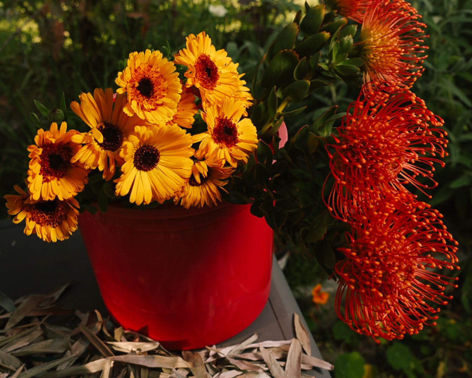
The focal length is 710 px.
How far does the camera sit from the red pincushion protea seen at (394, 271)? (in centimetres) Answer in a sentence. Answer: That's 53.7 cm.
Tell me the distance between the orange flower center seen at (147, 87) and the red pincushion protea seen at (394, 271). (in centimetres) Tell me briefly. Answer: Somewhere around 23.0 cm.
How far does the dark brown flower center seen at (49, 213) lie from the point of view of this shot? (in centimetres) Tell me briefly. Answer: 54.4 cm, roughly.
distance camera the yellow flower seen at (104, 127)
(in centimetres) Tell me briefly. Answer: Roughly 52.7 cm from the viewpoint.
Compute the norm of the vector from the dark brown flower center seen at (49, 213) to the dried eucalyptus leaf seen at (154, 361). (in centimetres) Tell me briefly. Answer: ~18.8 cm
